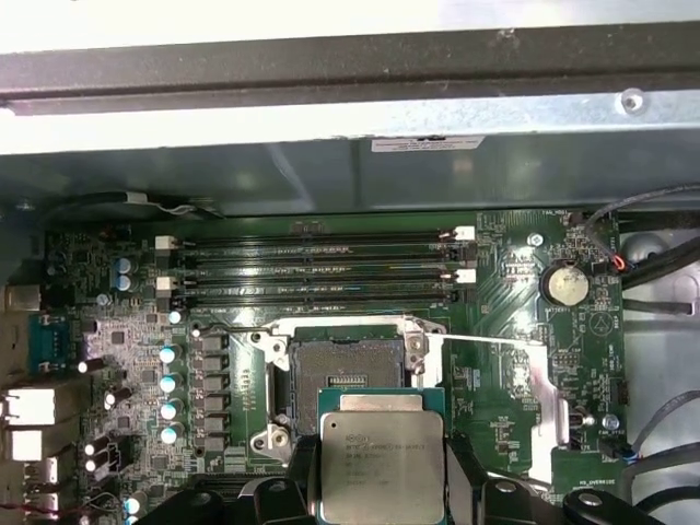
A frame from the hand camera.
Along the camera's optical axis, how much farther is the green motherboard at (515, 382) than the spot at pixel (349, 91)? In cm, please. No need to be exact. Answer in a sentence.
=> It's 14cm deeper.
Along the camera's optical axis, how much farther is the spot at pixel (637, 187) than the cpu at (383, 444)? In cm, please. No need to be exact. Answer in a sentence.
=> It's 4cm deeper.
Along the camera's optical axis, how much farther is the spot at pixel (428, 292) than the spot at pixel (301, 490)? In cm, please. No need to be exact. Answer in a sentence.
=> It's 11cm deeper.
What is the true 3D distance from the green motherboard at (515, 382) to the cpu at (383, 444)? In cm, please. No need to be exact. Tell me briefly.
=> Around 11cm, point to point.
What depth would a depth sensor at the camera report for the spot at pixel (131, 284)? In cm, please. No need to be exact. Answer in a sentence.
=> Its depth is about 23cm.
Let me know whether the spot at pixel (387, 251) is farther from the camera than 50cm.
=> no
